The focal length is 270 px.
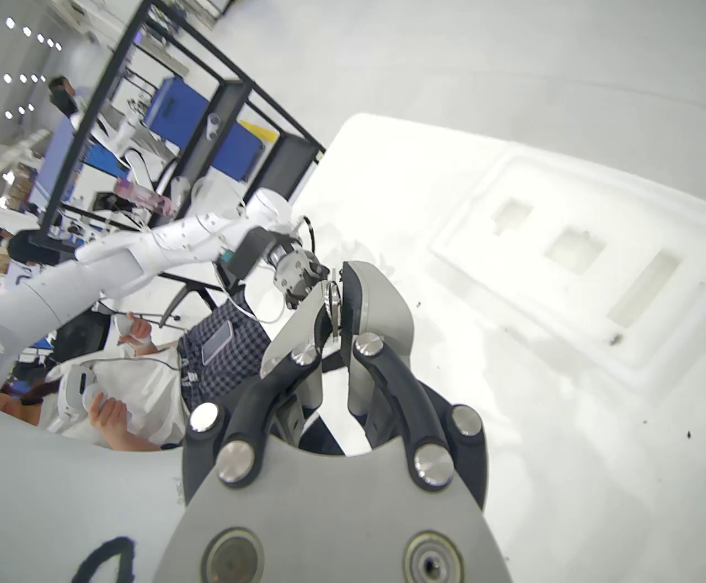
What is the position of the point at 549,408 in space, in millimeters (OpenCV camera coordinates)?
(263, 162, 321)

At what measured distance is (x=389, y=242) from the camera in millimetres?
529

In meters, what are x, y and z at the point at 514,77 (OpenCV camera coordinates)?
(0.798, -0.960, 1.148)

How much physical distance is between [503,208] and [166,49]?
5980mm

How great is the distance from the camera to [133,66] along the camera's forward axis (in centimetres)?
369.6

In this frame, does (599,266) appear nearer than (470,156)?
Yes

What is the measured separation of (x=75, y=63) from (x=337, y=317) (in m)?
6.767

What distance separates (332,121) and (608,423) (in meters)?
2.155

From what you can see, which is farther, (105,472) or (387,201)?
(387,201)

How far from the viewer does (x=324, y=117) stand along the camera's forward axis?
198.4cm

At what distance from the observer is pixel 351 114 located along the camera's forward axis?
5.880ft

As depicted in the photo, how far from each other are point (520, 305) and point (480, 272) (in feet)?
0.226

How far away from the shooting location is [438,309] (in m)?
0.439

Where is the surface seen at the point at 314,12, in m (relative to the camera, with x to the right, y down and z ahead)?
(-0.326, -2.983, 2.716)

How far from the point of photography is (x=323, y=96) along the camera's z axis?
208.4 centimetres

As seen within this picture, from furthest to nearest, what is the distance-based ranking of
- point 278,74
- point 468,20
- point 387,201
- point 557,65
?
1. point 278,74
2. point 468,20
3. point 557,65
4. point 387,201

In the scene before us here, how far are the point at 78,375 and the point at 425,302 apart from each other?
3.176ft

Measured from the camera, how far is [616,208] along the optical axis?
0.996ft

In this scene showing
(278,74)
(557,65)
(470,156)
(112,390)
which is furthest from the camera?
(278,74)

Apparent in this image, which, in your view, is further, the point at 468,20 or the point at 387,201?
the point at 468,20

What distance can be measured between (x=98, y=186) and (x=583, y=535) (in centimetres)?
598.5

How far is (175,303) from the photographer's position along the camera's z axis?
1.031m

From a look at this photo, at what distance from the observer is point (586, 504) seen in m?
0.273
